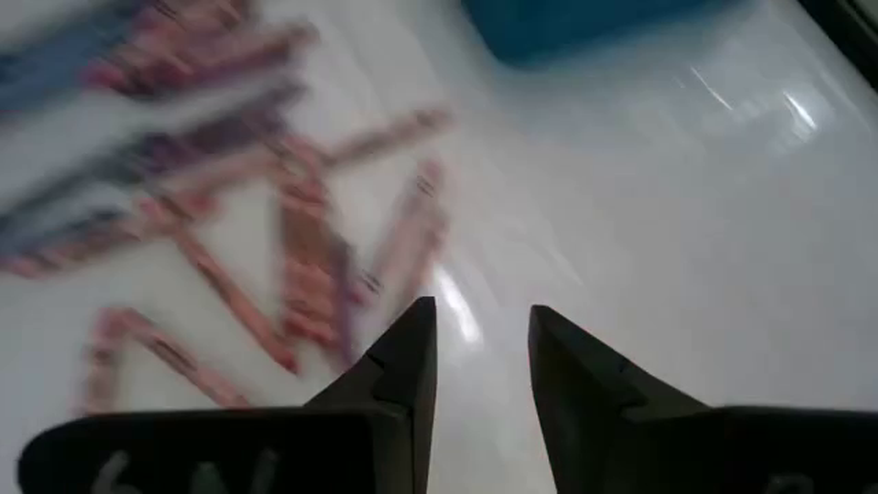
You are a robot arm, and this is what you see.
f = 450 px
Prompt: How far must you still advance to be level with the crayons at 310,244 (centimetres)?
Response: 12.2

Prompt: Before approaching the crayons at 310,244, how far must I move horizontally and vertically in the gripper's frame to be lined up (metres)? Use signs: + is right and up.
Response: [-0.081, -0.024]

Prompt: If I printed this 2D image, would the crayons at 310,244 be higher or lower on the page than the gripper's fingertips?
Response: higher

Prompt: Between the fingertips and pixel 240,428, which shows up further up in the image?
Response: the fingertips

